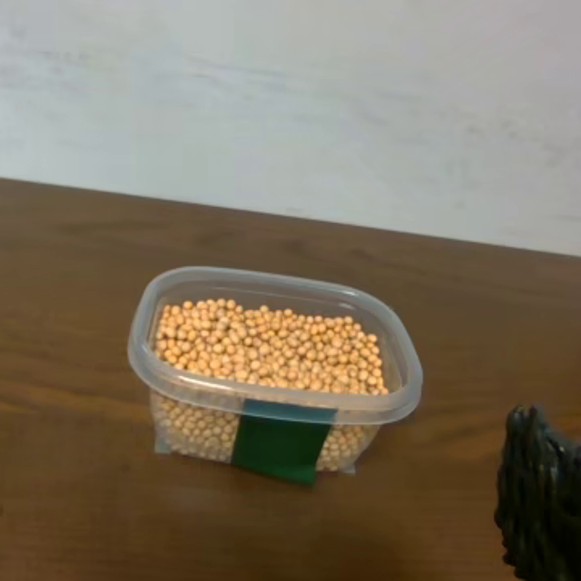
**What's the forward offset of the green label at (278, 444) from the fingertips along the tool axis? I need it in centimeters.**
Estimated 14.7cm.

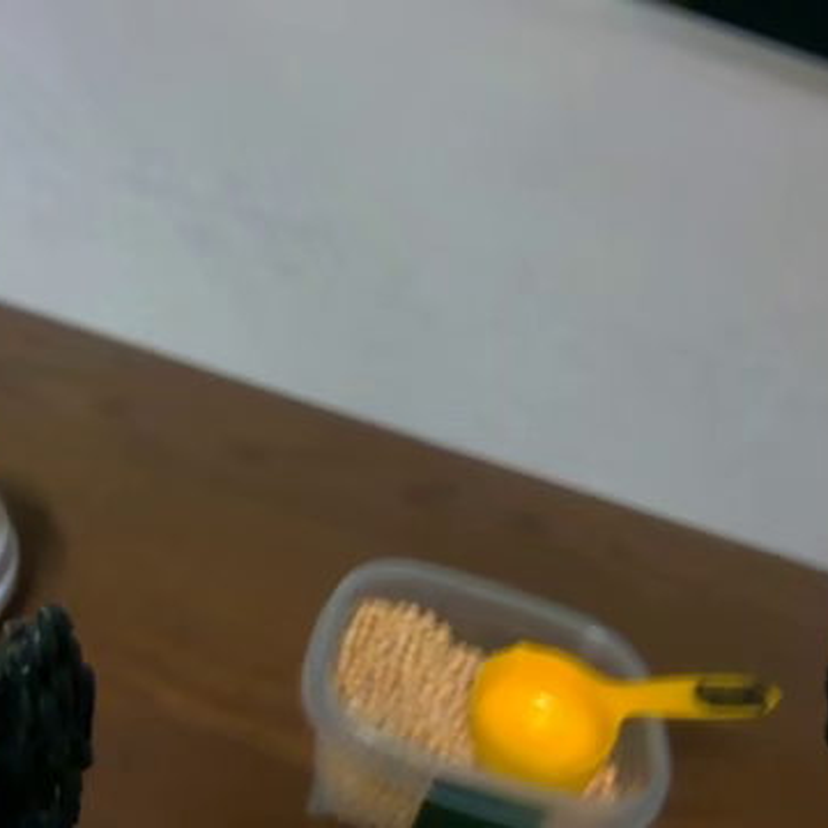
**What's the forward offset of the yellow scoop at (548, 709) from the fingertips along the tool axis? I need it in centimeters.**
Estimated 17.5cm.

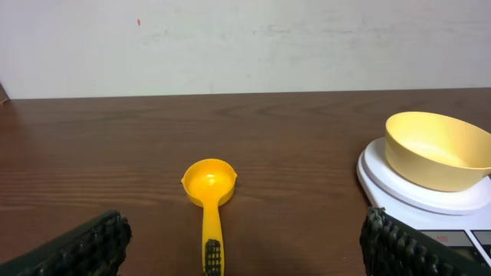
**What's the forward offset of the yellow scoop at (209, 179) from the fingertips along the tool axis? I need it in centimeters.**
Estimated 20.1cm.

